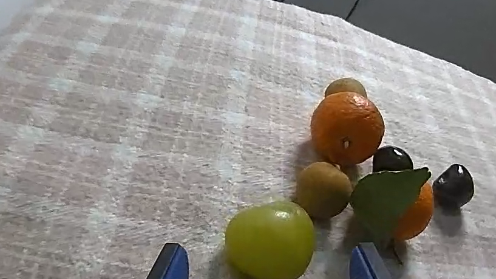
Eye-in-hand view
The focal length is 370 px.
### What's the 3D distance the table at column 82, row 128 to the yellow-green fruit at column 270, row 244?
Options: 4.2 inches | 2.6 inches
4.2 inches

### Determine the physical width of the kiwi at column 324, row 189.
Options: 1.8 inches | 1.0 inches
1.0 inches

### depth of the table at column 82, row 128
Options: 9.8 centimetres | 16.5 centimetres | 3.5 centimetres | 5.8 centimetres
16.5 centimetres

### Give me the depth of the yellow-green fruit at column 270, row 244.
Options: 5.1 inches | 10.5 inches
5.1 inches

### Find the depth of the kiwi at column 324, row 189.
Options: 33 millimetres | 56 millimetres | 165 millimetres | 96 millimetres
165 millimetres

